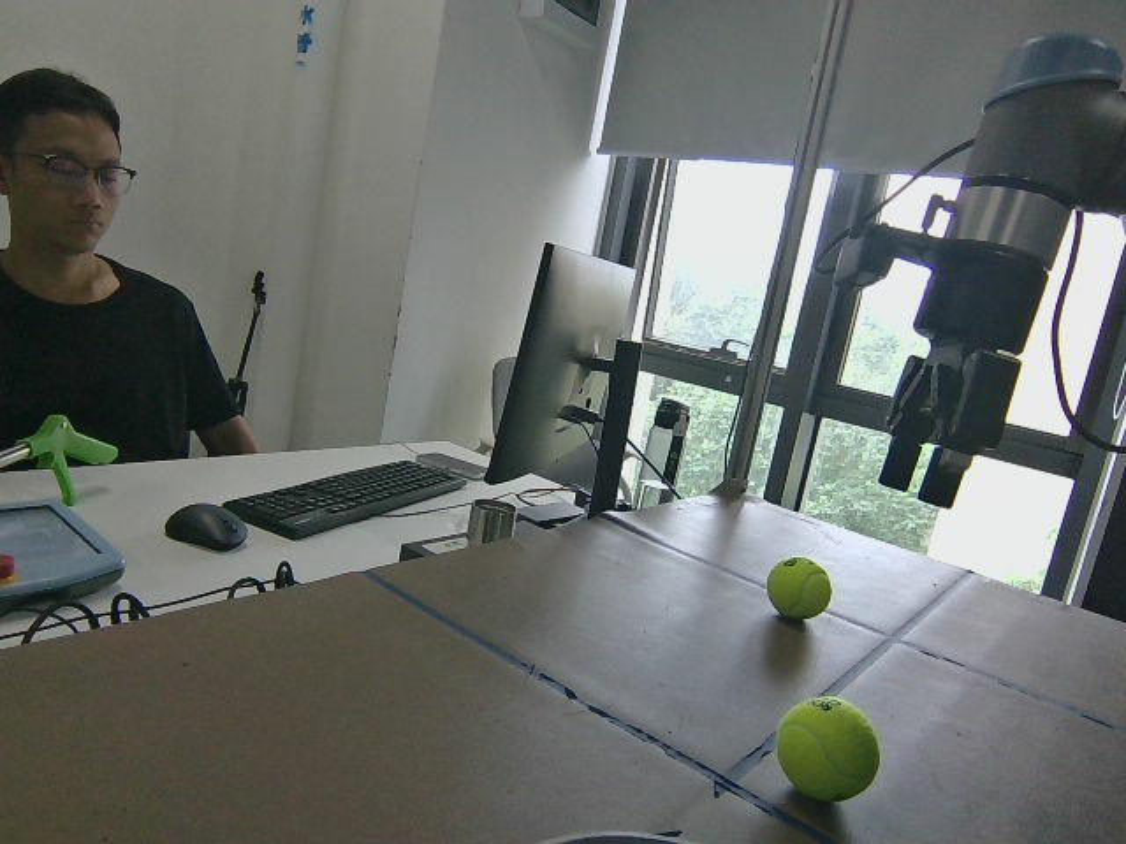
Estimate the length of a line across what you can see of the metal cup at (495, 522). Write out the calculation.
Actual size ≈ 5.6 cm
Edge pixels: (468, 522), (514, 522)
Size in pixels = 514 − 468 = 46 px
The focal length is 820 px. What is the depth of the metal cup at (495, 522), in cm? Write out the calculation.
Depth = focal length × actual size / size in pixels = 820 × 5.6 / 46 = 99.8 cm
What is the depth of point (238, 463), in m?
1.397
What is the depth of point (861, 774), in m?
0.532
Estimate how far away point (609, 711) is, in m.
0.618
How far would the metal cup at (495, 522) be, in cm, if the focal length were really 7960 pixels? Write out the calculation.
Depth = focal length × actual size / size in pixels = 7960 × 5.6 / 46 = 969.0 cm
